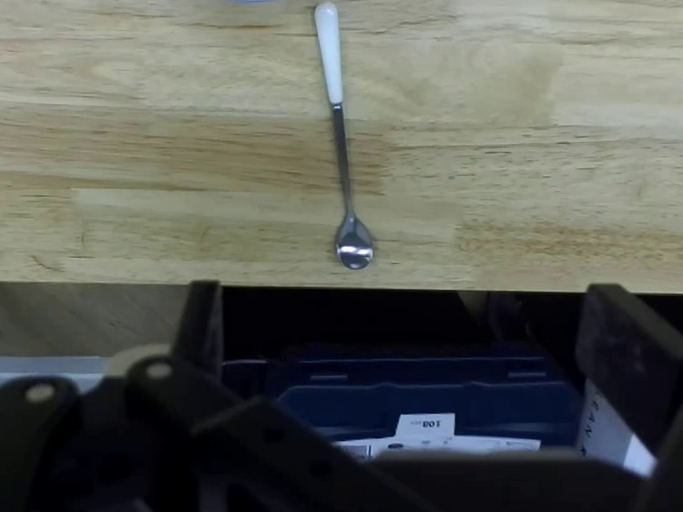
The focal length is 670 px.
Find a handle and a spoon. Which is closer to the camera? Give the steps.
Handle: at (326, 10), depth ~ 39.6 cm
Spoon: at (354, 240), depth ~ 45.2 cm
Comparison: 39.6 < 45.2
Closer: handle
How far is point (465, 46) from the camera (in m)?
0.412
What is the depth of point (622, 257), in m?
0.472
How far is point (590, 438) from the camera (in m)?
0.792
